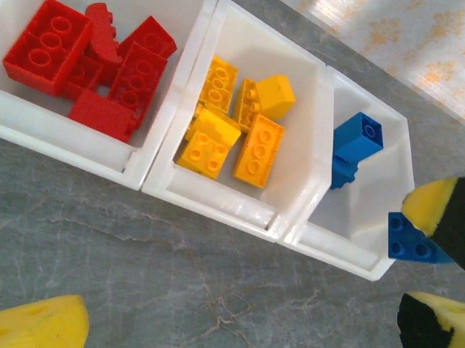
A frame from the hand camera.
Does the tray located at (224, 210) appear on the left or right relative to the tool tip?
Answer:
Left
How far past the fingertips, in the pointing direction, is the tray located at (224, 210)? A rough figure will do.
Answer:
~15 centimetres
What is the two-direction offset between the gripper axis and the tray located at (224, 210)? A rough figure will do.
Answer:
Left: 1 centimetre / down: 5 centimetres
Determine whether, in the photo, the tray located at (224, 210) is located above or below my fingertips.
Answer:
Above
